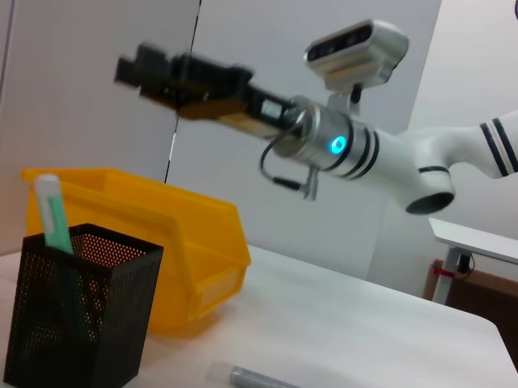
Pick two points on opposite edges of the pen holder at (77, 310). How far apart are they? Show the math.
Physical span ≈ 9.7 cm
Edges: (16, 300), (148, 320)
Apparent span = √((148 - 16)² + (320 - 300)²) = 134 px
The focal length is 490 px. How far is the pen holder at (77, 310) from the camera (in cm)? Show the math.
Depth = focal length · physical span / apparent span = 490 · 9.7 / 134 = 35.5 cm
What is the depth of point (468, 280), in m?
2.27
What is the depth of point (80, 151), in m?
0.69
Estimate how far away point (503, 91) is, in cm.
235.6
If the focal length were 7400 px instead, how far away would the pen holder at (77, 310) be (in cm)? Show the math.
Depth = focal length · physical span / apparent span = 7400 · 9.7 / 134 = 535.7 cm
